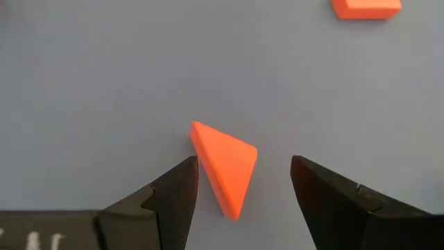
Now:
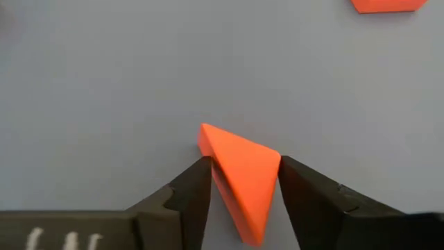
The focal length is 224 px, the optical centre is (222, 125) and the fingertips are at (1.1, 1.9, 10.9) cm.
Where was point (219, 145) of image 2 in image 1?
[207, 141]
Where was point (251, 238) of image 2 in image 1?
[231, 214]
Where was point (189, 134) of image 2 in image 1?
[181, 127]
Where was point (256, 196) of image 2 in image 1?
[237, 183]
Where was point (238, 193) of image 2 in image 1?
[222, 181]
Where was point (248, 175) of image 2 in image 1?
[232, 167]
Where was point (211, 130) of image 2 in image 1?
[200, 127]
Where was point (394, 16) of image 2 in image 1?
[369, 23]
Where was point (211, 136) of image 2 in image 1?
[200, 132]
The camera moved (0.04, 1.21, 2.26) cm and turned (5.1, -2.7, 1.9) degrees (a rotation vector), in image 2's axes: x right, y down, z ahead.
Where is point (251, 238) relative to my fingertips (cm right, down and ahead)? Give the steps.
Same point in image 1: (231, 214)
Lens distortion: small
Without the rotation = (231, 214) rotated by (-5.1, 2.7, -1.9) degrees = (246, 238)
Parallax in x = 246 - 251 = -5 px, too small to triangulate
Depth by eye: about 9.3 cm
Right of the camera = (x - centre x) * depth / focal length = (251 - 222) * 9.3 / 224 = 1.2 cm
Down from the camera = (y - centre y) * depth / focal length = (238 - 125) * 9.3 / 224 = 4.7 cm
Offset = (right, down, depth) - fingertips = (1.2, 4.7, 9.3) - (1.1, 1.9, 10.9) = (0.1, 2.8, -1.6) cm
Between the fingers? no
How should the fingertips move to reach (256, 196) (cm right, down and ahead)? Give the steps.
Same point in image 1: (237, 183)
Lens distortion: small
Without the rotation = (237, 183) rotated by (-5.1, 2.7, -1.9) degrees = (251, 204)
Parallax in y = 204 - 196 = 8 px, too small to triangulate
Depth by eye: about 9.1 cm
Right of the camera = (x - centre x) * depth / focal length = (256 - 222) * 9.1 / 224 = 1.4 cm
Down from the camera = (y - centre y) * depth / focal length = (196 - 125) * 9.1 / 224 = 2.9 cm
Offset = (right, down, depth) - fingertips = (1.4, 2.9, 9.1) - (1.1, 1.9, 10.9) = (0.3, 1.0, -1.8) cm
Between the fingers? yes
